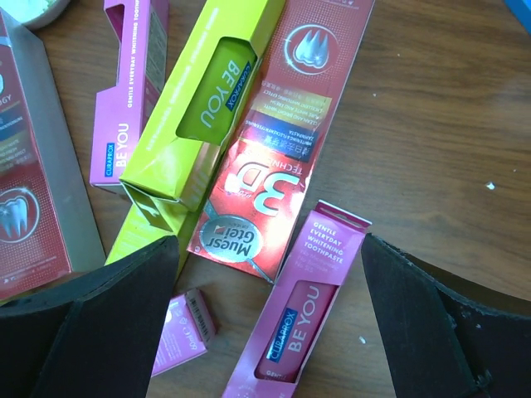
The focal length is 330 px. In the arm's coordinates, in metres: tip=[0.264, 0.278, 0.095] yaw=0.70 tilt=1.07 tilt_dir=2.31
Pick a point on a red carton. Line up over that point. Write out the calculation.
Red carton: at (244, 230)
Going straight down, the gripper lands at: (274, 248)
Gap right in the image ≈ -0.018 m
Gap up in the image ≈ 0.011 m
Image right, in the arm's axes = (cos(yaw), sin(yaw)) = (cos(0.70), sin(0.70)) = (0.765, 0.644)
Image up, in the arm's axes = (-sin(yaw), cos(yaw)) = (-0.644, 0.765)
Move = gap right * image right + gap up * image up = -0.018 * (0.765, 0.644) + 0.011 * (-0.644, 0.765) = (-0.021, -0.003) m
New position = tip + move = (0.264, 0.278) + (-0.021, -0.003) = (0.243, 0.275) m
Distance to move = sqrt((-0.021)^2 + (-0.003)^2) = 0.021 m
Lined up to begin with (within 0.02 m)? 0.021 >= 0.02, so no
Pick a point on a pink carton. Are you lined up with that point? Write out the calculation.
Pink carton: at (283, 339)
Going straight down, the gripper lands at: (274, 248)
Gap right in the image ≈ 0.004 m
Gap up in the image ≈ -0.053 m
Image right, in the arm's axes = (cos(yaw), sin(yaw)) = (cos(0.70), sin(0.70)) = (0.765, 0.644)
Image up, in the arm's axes = (-sin(yaw), cos(yaw)) = (-0.644, 0.765)
Move = gap right * image right + gap up * image up = 0.004 * (0.765, 0.644) + (-0.053) * (-0.644, 0.765) = (0.037, -0.038) m
New position = tip + move = (0.264, 0.278) + (0.037, -0.038) = (0.301, 0.240) m
Distance to move = sqrt(0.037^2 + (-0.038)^2) = 0.053 m
Lined up (within 0.02 m)? 0.053 >= 0.02, so no
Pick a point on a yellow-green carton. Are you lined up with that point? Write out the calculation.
Yellow-green carton: at (167, 176)
Going straight down, the gripper lands at: (274, 248)
Gap right in the image ≈ -0.050 m
Gap up in the image ≈ 0.033 m
Image right, in the arm's axes = (cos(yaw), sin(yaw)) = (cos(0.70), sin(0.70)) = (0.765, 0.644)
Image up, in the arm's axes = (-sin(yaw), cos(yaw)) = (-0.644, 0.765)
Move = gap right * image right + gap up * image up = -0.050 * (0.765, 0.644) + 0.033 * (-0.644, 0.765) = (-0.060, -0.007) m
New position = tip + move = (0.264, 0.278) + (-0.060, -0.007) = (0.204, 0.271) m
Distance to move = sqrt((-0.060)^2 + (-0.007)^2) = 0.060 m
Lined up (within 0.02 m)? 0.060 >= 0.02, so no
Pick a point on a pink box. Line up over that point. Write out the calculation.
Pink box: at (188, 331)
Going straight down, the gripper lands at: (274, 248)
Gap right in the image ≈ -0.052 m
Gap up in the image ≈ -0.048 m
Image right, in the arm's axes = (cos(yaw), sin(yaw)) = (cos(0.70), sin(0.70)) = (0.765, 0.644)
Image up, in the arm's axes = (-sin(yaw), cos(yaw)) = (-0.644, 0.765)
Move = gap right * image right + gap up * image up = -0.052 * (0.765, 0.644) + (-0.048) * (-0.644, 0.765) = (-0.009, -0.070) m
New position = tip + move = (0.264, 0.278) + (-0.009, -0.070) = (0.255, 0.208) m
Distance to move = sqrt((-0.009)^2 + (-0.070)^2) = 0.071 m
Lined up to begin with (within 0.02 m)? 0.071 >= 0.02, so no
